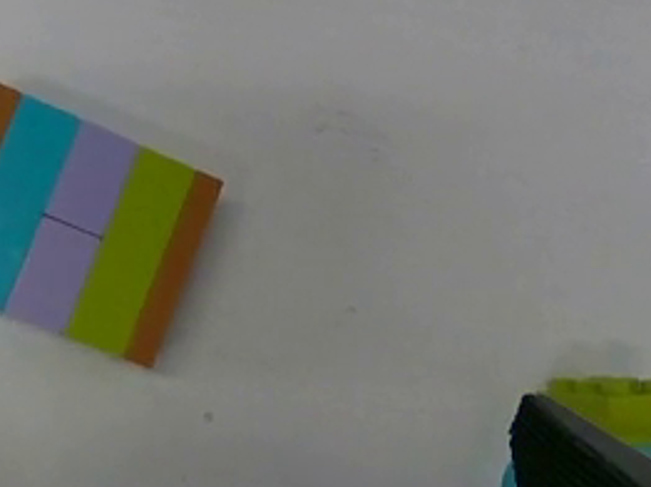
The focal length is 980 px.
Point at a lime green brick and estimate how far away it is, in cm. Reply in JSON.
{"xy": [137, 237], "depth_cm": 30.1}
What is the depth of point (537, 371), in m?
0.369
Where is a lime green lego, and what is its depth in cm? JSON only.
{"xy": [634, 411], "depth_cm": 33.4}
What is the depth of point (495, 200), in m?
0.368
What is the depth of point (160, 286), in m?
0.302
